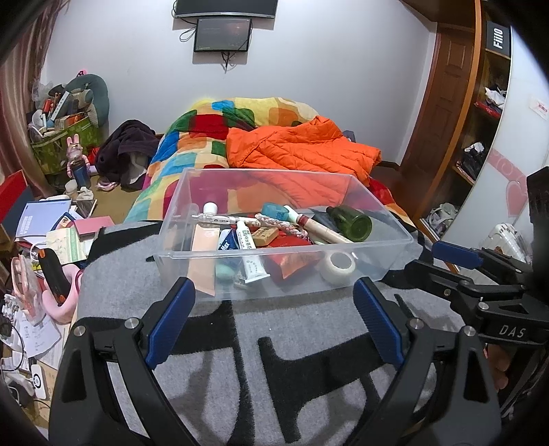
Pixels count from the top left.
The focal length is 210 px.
Euclidean the colourful quilt located at (219,127)–the green bottle located at (354,222) ... 68.4 centimetres
the spot at (378,136) depth from viewpoint ... 196.7 centimetres
the green bottle located at (354,222) depth (from camera) ... 25.7 centimetres
direct distance the white tape roll located at (338,267)–the orange jacket located at (302,147) ... 48.7 centimetres
depth at the white tape roll located at (338,267) ... 19.6 centimetres
Euclidean distance the teal tape dispenser located at (274,209) to the spot at (271,49) ... 160.5 centimetres
